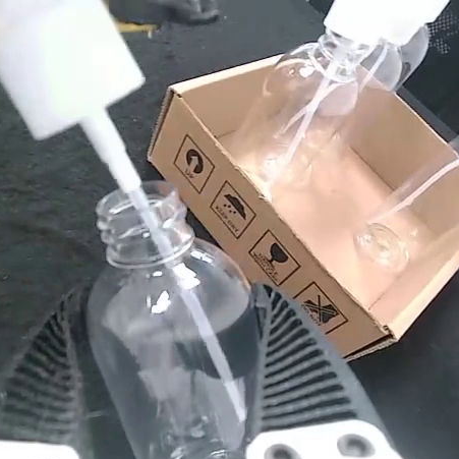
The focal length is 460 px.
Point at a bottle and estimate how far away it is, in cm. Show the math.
Position in the image: (182, 419)
Endpoints: (90, 335), (257, 335)
Size in pixels = 257 - 90 = 167 px
Physical size ≈ 4.3 cm
Depth = focal length × physical size / size in pixels = 460 × 4.3 / 167 = 11.8 cm
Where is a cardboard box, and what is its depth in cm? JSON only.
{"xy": [286, 244], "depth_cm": 20.9}
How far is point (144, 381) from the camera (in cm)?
11.6
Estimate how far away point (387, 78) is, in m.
0.252
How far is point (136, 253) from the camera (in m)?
0.109
